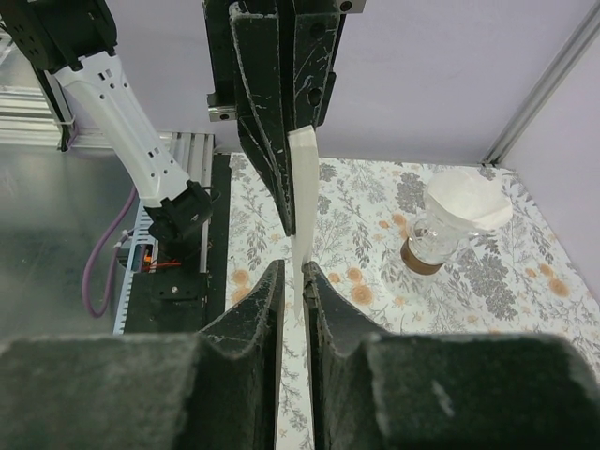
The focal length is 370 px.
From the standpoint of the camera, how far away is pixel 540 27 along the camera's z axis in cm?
71.1

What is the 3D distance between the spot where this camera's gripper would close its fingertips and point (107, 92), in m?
0.399

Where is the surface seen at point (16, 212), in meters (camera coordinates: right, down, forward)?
(-0.492, -0.024, 0.634)

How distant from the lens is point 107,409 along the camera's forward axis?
0.030 meters

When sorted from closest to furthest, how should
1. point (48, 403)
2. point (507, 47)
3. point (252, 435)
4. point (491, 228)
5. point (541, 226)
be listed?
point (48, 403) < point (252, 435) < point (491, 228) < point (507, 47) < point (541, 226)

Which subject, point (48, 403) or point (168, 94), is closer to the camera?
point (48, 403)

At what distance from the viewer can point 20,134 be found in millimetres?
746

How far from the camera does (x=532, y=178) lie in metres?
0.865

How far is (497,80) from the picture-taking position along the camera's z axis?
0.795m

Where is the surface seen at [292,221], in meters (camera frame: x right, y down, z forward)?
(-0.003, -0.003, 0.213)

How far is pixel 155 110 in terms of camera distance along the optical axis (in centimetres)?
77.9

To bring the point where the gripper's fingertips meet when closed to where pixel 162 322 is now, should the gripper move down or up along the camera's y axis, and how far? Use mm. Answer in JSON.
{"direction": "down", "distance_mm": 127}

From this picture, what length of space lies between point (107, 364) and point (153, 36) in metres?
0.762

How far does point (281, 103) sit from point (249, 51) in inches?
1.19

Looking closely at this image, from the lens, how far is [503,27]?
27.74 inches

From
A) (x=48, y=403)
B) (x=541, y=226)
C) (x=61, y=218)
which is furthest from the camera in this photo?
(x=541, y=226)

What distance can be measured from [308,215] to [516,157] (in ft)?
2.940

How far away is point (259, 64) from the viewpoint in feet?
0.574

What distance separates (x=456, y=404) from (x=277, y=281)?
0.091m

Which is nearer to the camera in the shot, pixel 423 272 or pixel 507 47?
pixel 423 272

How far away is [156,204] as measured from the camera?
50.0 cm

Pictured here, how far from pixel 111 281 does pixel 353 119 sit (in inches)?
23.72

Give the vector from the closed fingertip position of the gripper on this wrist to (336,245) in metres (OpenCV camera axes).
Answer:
(0.073, 0.018, 0.545)

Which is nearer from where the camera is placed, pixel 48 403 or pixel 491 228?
pixel 48 403

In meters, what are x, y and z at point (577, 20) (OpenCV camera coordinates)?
(0.539, -0.399, 0.706)

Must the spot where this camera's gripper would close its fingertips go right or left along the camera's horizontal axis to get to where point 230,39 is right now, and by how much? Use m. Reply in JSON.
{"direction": "left", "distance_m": 0.032}

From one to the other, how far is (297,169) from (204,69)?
61.1 cm
